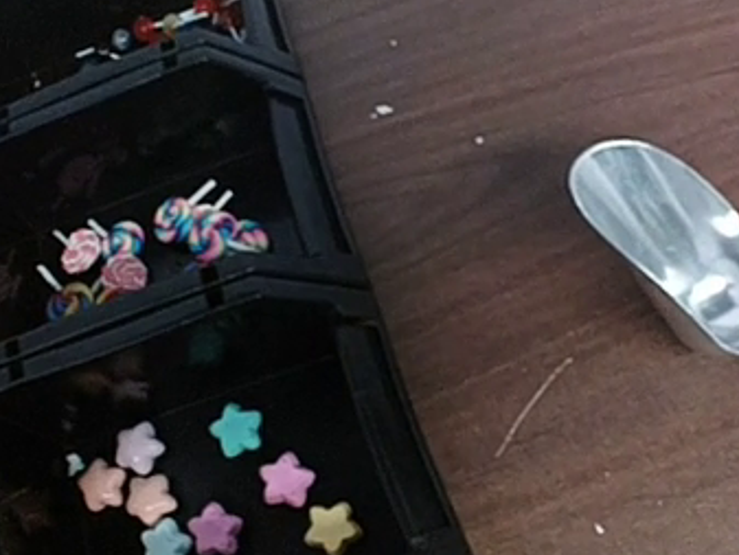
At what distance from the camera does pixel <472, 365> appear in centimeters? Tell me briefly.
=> Measured from the camera, pixel <472, 365> is 32.7 cm away.
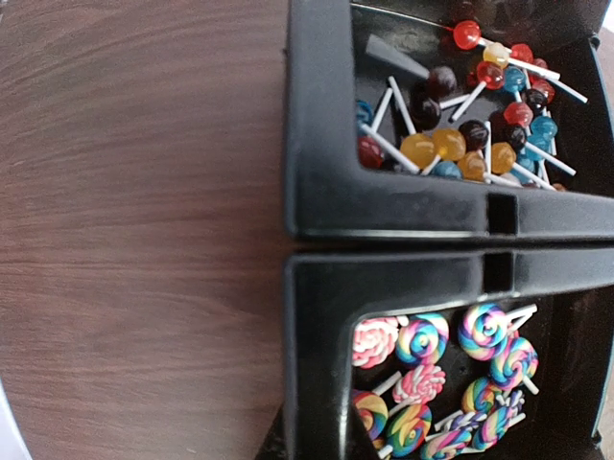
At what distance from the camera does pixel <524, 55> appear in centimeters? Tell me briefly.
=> Measured from the camera, pixel <524, 55> is 12.7 cm away.
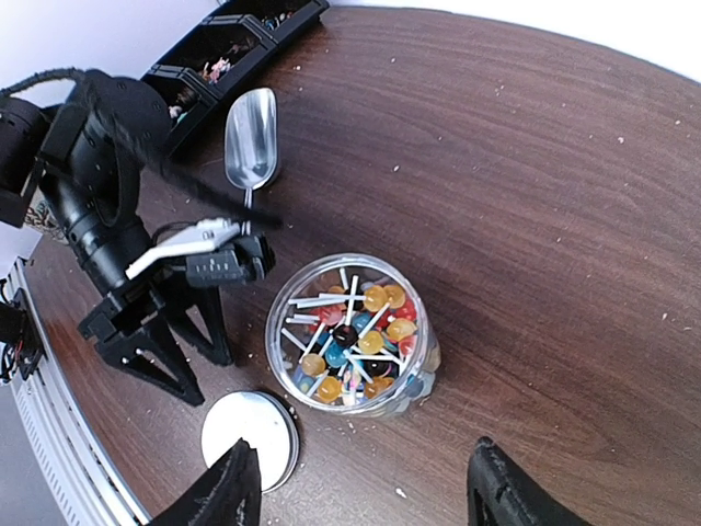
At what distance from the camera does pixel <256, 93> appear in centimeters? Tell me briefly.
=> Measured from the camera, pixel <256, 93> is 36.0 cm away.
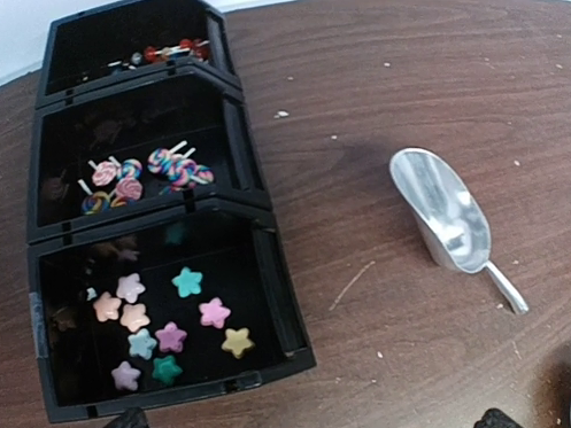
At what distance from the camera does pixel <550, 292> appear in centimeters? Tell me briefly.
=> Measured from the camera, pixel <550, 292> is 30.6 cm away.
